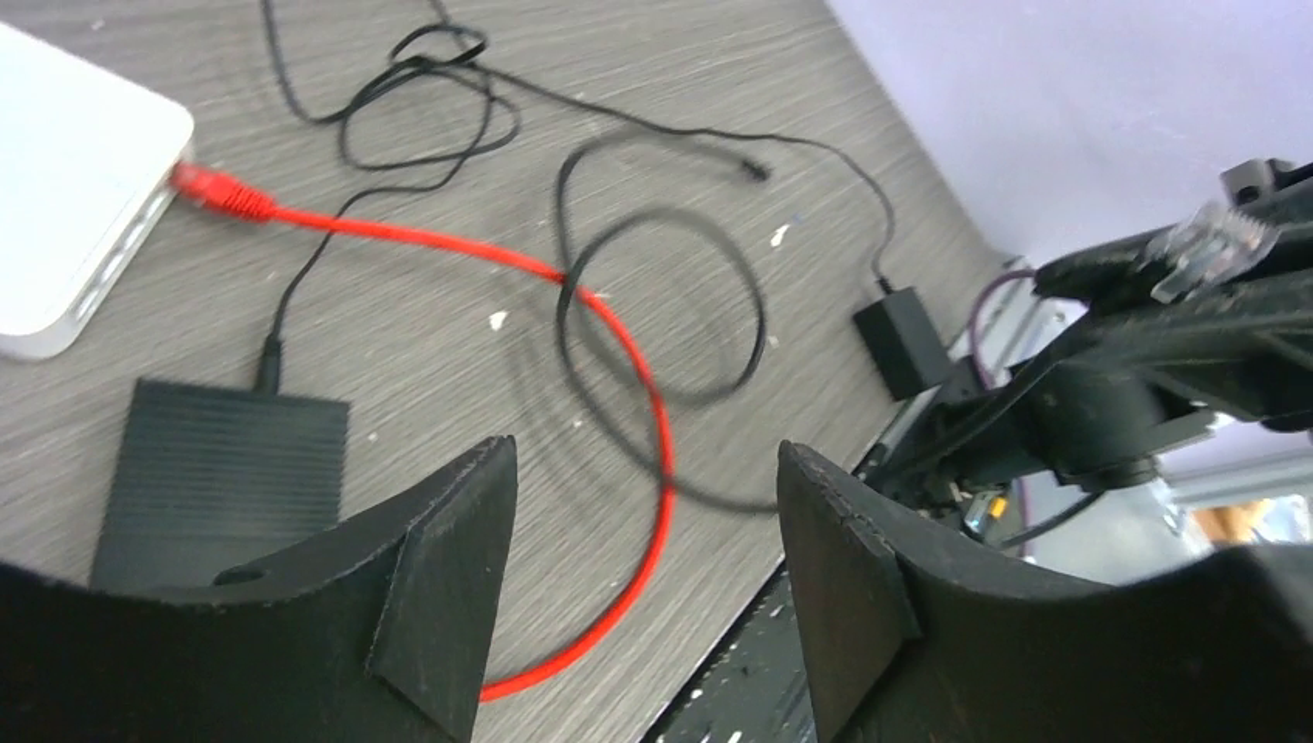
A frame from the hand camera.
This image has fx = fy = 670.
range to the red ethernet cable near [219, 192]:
0.25m.
